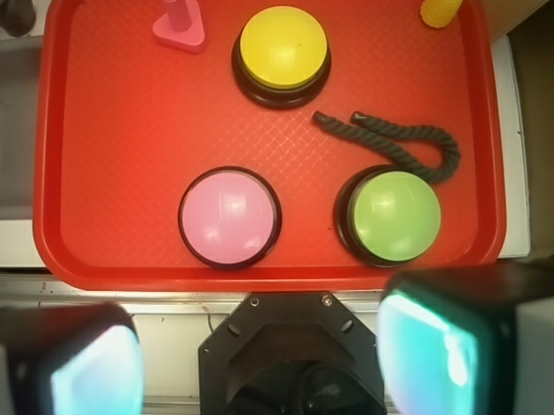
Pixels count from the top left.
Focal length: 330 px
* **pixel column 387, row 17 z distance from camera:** 30.0 centimetres
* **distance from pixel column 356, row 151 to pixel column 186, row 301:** 19.7 centimetres
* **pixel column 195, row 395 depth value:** 27.4 centimetres
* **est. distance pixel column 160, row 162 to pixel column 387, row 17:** 25.0 centimetres
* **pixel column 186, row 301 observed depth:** 27.4 centimetres
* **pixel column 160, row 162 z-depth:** 28.1 centimetres
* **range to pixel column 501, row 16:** 28.7 centimetres
